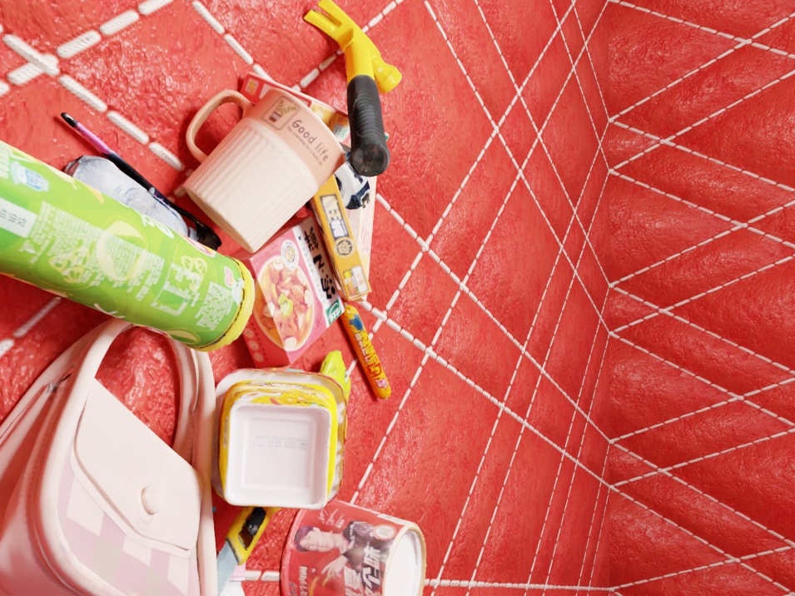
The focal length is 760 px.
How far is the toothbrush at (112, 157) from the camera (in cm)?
57.5
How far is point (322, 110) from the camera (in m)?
0.71
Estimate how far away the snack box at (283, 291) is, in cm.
70.3
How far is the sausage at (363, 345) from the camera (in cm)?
88.7
